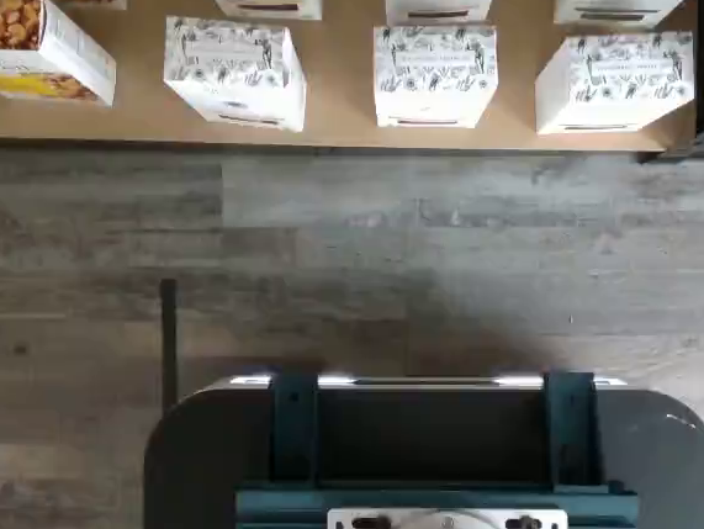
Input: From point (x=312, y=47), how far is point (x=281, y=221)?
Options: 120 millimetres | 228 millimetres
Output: 228 millimetres
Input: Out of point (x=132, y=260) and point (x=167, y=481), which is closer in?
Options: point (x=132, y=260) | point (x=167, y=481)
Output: point (x=167, y=481)
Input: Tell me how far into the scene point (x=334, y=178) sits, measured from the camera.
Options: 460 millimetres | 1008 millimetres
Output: 1008 millimetres
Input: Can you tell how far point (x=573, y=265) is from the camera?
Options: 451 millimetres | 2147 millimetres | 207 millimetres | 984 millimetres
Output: 984 millimetres
